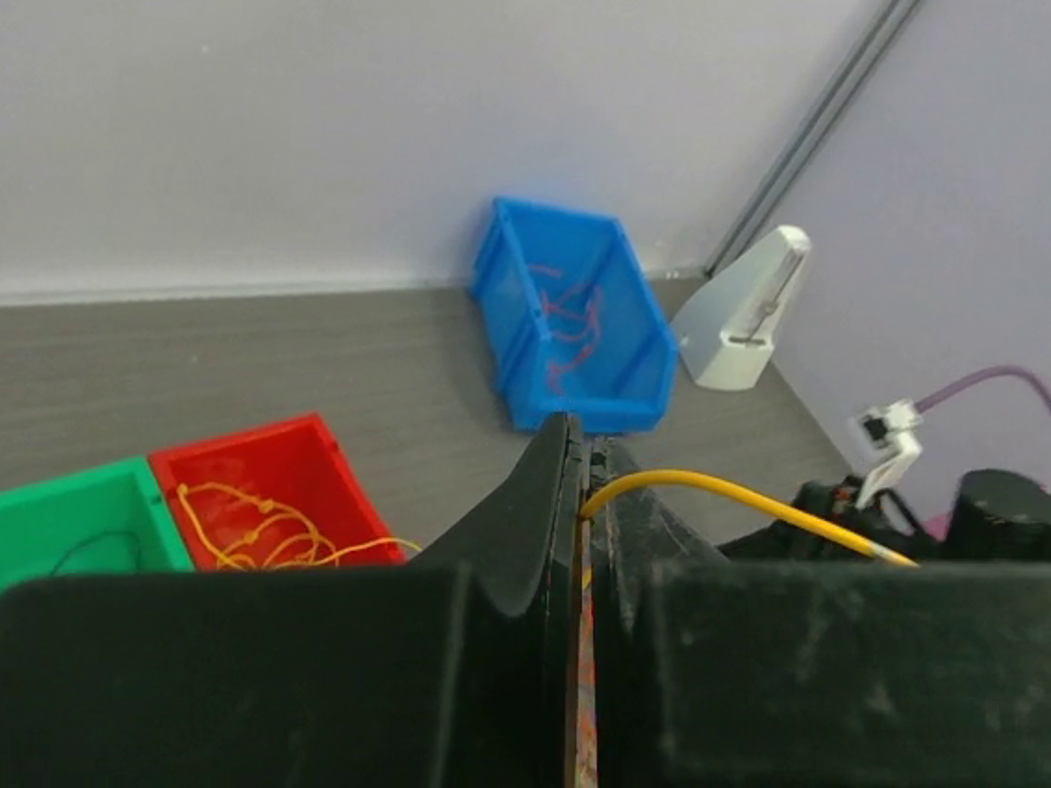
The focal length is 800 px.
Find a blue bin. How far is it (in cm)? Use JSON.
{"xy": [571, 314], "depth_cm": 91.8}
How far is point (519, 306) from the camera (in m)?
0.772
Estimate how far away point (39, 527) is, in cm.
49.3
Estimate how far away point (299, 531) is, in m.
0.608
